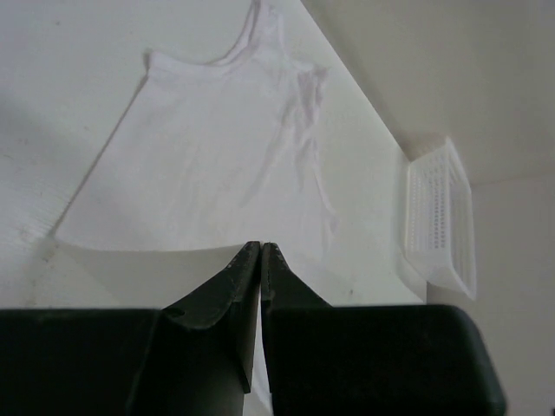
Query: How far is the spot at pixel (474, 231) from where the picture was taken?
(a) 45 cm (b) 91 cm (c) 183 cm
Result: b
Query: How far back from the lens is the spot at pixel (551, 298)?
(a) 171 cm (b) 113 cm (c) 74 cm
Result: c
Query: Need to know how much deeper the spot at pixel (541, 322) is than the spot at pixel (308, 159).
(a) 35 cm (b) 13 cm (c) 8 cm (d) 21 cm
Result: d
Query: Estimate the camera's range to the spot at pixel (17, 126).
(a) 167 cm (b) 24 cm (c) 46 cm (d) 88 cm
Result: b
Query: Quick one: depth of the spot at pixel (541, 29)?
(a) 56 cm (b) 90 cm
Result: a
